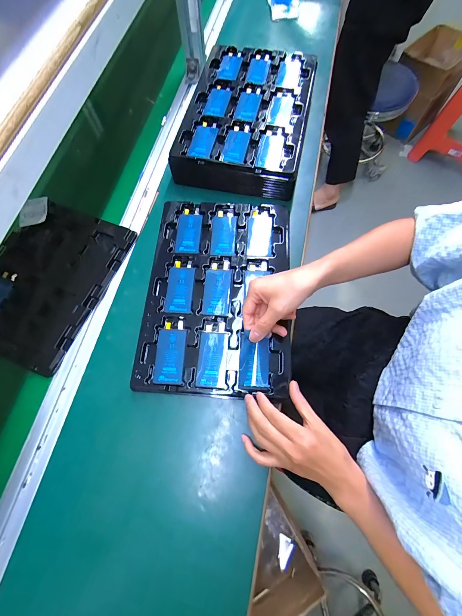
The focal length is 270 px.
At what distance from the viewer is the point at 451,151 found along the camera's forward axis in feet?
4.039

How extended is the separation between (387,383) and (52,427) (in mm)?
488

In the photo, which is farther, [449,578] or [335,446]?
[335,446]

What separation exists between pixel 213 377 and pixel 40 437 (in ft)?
0.862

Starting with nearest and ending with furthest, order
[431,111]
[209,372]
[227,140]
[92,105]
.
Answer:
[209,372], [227,140], [92,105], [431,111]

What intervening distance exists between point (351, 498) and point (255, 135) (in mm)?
569

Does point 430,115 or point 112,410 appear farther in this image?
point 430,115

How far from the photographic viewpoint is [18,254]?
0.467 m

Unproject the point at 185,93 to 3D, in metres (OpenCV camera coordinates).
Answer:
(-0.105, -0.494, 0.614)

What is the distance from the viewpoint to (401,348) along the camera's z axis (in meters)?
0.389

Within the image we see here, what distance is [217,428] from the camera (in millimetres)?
375

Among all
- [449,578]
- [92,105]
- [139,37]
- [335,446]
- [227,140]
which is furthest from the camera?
[92,105]

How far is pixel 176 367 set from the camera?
0.391 metres

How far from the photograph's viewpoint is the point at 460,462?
24.2cm

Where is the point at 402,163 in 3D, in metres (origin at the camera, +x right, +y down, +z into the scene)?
(0.840, -0.712, 1.329)

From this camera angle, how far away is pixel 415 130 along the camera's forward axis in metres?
1.319

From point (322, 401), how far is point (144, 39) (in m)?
0.928

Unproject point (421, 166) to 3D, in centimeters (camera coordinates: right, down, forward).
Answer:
(92.2, -68.4, 131.0)

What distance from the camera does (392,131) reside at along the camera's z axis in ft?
4.199

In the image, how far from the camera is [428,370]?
0.307m

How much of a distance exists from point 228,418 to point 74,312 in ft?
0.974

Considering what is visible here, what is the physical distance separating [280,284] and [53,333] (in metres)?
0.363

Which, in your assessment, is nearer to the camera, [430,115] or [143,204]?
[143,204]
